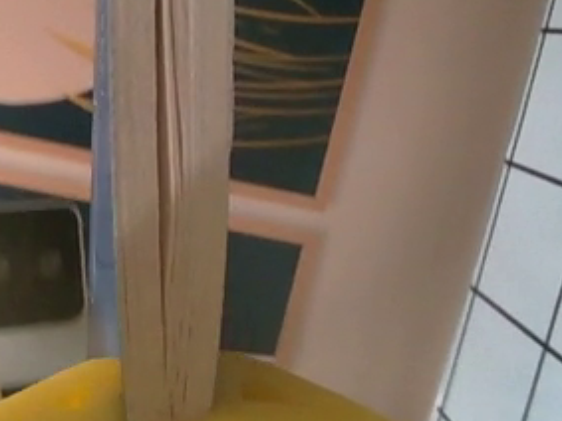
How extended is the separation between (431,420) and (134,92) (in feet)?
2.09

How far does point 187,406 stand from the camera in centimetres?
7.7

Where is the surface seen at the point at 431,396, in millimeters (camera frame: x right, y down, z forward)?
(117, 146, 675)

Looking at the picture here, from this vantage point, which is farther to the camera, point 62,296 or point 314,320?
point 314,320

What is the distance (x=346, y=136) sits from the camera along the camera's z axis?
677 millimetres

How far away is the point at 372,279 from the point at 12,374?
0.48m

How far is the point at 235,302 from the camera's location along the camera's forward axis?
0.70 m

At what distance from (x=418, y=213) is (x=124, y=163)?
63.9cm

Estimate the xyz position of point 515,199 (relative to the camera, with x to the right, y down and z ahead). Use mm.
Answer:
(166, -10, 602)

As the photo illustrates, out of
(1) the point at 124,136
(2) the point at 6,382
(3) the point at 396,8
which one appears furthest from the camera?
(3) the point at 396,8

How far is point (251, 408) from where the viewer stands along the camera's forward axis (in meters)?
0.08

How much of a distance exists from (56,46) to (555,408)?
1.431 ft

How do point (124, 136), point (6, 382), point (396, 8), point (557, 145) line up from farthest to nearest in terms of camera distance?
point (396, 8) > point (557, 145) > point (6, 382) > point (124, 136)

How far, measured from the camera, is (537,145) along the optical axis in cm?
58.4

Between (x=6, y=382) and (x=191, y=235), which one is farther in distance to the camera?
(x=6, y=382)

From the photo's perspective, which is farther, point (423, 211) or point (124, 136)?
point (423, 211)

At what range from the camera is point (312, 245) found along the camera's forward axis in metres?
0.69

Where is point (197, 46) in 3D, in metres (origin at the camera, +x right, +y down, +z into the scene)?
(-0.008, -0.015, 0.070)

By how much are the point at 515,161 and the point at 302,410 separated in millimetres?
558

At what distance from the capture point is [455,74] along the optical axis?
675 millimetres

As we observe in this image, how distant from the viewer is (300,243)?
69.3 centimetres

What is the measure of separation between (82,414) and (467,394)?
0.58 meters

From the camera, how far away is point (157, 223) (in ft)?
0.24
